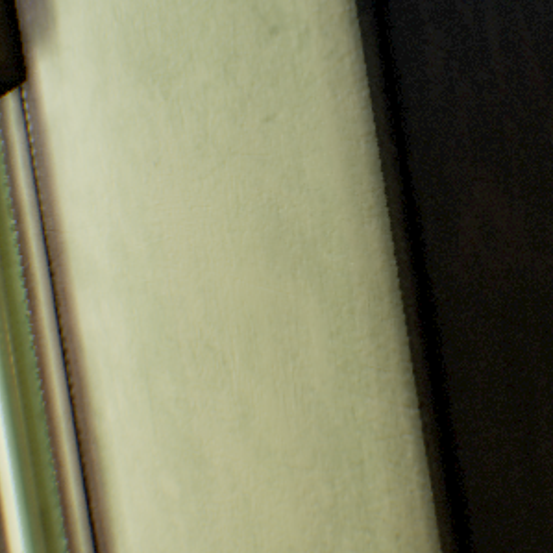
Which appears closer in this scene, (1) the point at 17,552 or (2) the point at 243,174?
(2) the point at 243,174

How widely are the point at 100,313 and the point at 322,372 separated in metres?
0.57

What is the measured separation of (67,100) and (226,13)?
0.49 metres

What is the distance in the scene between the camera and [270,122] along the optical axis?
0.72 meters

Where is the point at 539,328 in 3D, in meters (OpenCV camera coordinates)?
(0.38, 0.07, 0.81)

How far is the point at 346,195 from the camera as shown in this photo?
0.65 m

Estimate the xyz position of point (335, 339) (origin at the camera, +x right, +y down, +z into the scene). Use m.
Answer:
(0.07, 0.07, 0.70)

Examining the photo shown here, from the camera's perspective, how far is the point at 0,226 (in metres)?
1.23

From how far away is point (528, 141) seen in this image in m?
0.82

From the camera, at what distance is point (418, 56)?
2.14 feet

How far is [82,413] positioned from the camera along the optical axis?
130cm

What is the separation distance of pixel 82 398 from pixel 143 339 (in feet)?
1.01

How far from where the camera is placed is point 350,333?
68 centimetres

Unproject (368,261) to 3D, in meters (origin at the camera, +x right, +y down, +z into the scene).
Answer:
(0.10, -0.02, 0.64)

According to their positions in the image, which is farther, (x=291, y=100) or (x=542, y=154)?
(x=542, y=154)

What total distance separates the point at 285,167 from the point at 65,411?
88cm

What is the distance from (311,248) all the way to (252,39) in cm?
27

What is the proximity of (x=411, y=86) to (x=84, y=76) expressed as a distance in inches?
25.5

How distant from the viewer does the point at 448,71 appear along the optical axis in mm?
691

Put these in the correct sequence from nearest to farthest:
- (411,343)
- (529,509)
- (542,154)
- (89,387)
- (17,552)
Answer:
1. (411,343)
2. (529,509)
3. (542,154)
4. (89,387)
5. (17,552)

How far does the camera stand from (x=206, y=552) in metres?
1.02

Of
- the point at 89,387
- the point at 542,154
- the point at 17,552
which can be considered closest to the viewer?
the point at 542,154

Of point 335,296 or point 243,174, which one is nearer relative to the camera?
point 335,296
